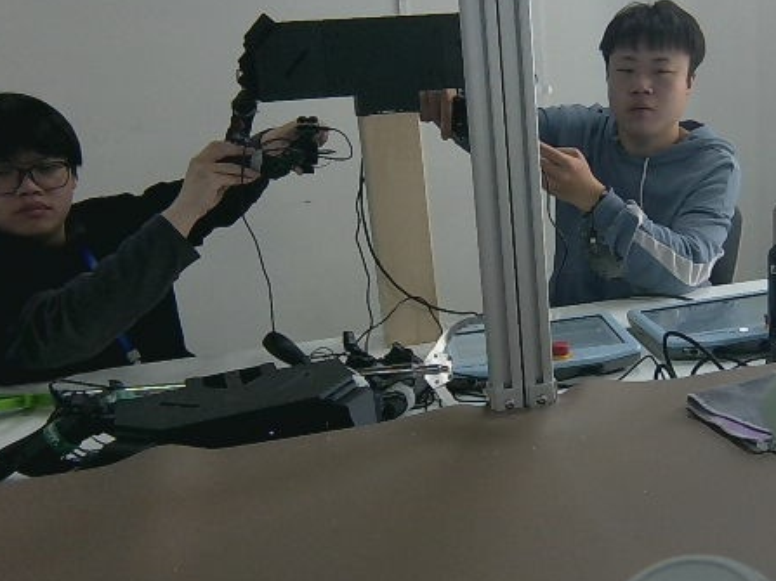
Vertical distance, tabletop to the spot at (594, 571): 0.0 cm
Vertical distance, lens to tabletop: 33.1 cm
